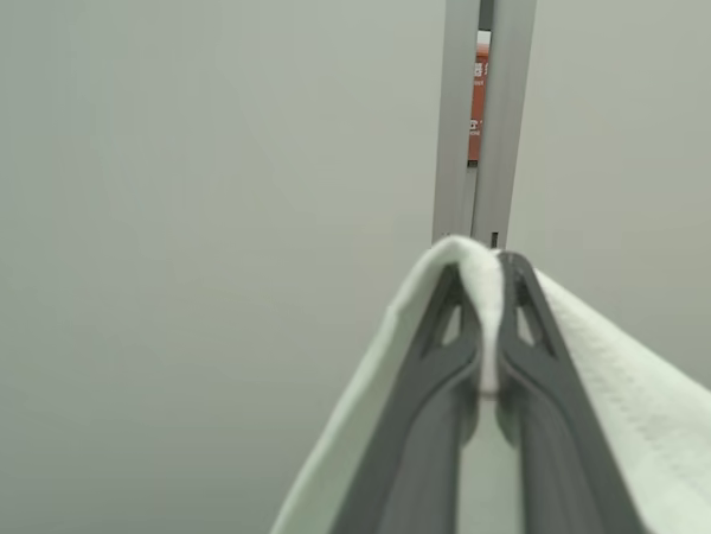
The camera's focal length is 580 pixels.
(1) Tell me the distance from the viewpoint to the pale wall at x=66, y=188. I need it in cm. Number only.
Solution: 51.7
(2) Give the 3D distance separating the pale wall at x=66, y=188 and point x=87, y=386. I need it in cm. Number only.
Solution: 19.2
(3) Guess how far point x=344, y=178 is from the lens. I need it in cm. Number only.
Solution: 54.1
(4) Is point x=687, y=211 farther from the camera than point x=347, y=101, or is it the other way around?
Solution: point x=687, y=211
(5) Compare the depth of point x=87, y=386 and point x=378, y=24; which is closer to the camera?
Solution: point x=378, y=24
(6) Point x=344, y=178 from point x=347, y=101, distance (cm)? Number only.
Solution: 7.0
